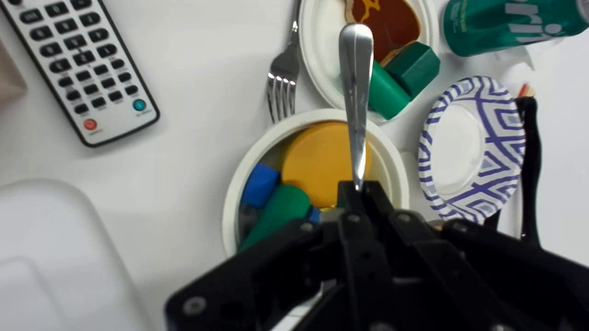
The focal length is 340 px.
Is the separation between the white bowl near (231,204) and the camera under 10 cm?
No
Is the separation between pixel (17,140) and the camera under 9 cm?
No
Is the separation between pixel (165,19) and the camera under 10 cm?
No
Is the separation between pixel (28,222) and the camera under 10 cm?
No
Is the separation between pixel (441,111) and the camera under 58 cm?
Yes
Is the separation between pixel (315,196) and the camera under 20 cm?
No
